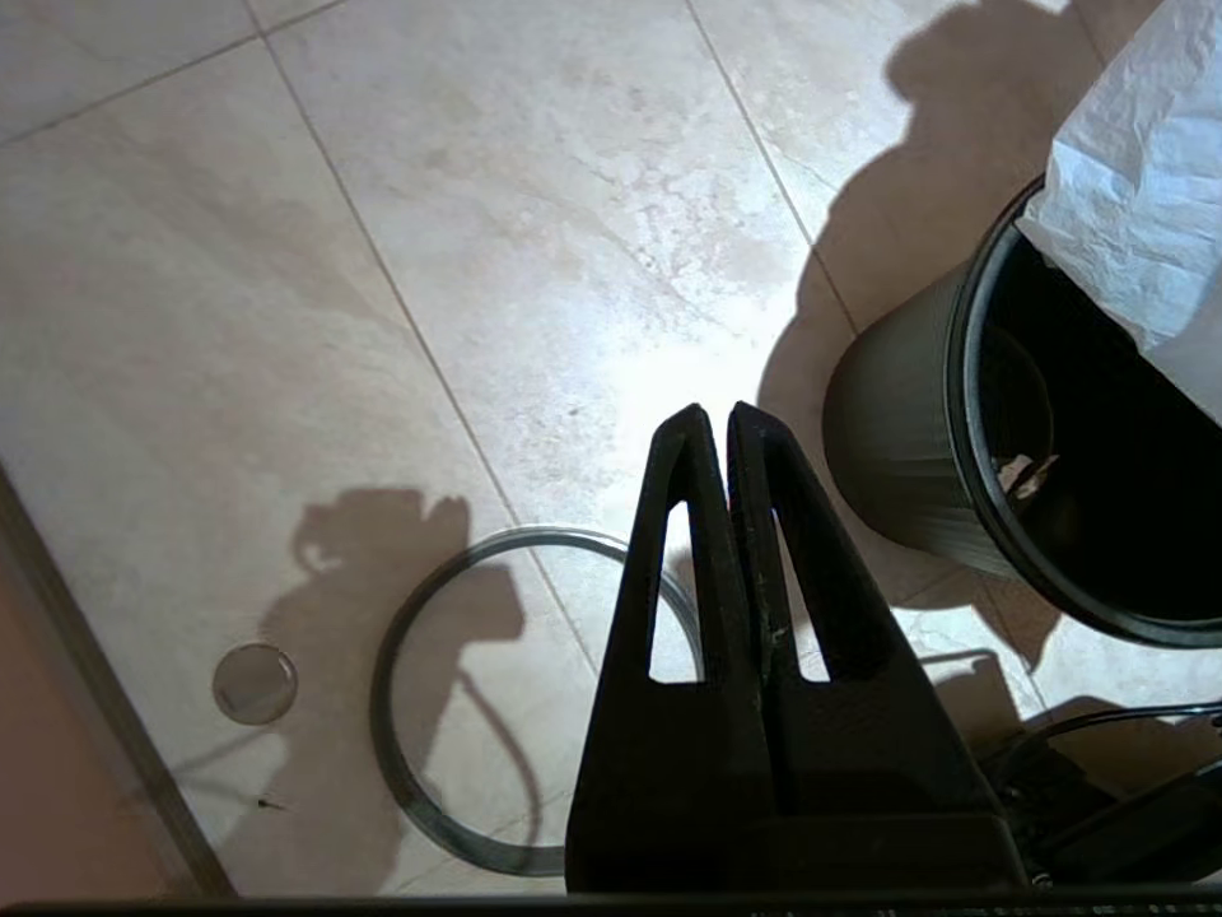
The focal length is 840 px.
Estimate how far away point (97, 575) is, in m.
0.60
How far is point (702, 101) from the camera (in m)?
0.66
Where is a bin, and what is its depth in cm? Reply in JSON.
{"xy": [900, 432], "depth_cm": 49.0}
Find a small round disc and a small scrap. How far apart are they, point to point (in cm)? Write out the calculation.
Small round disc: at (253, 683), depth ≈ 61.1 cm
Small scrap: at (1022, 470), depth ≈ 64.8 cm
Difference across the image ≈ 60.0 cm
Depth difference = 64.8 − 61.1 = 3.7 cm
Total distance = √(difference across the image² + depth difference²) = √(60.0² + 3.7²) = 60.1 cm
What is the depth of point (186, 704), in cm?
60.5
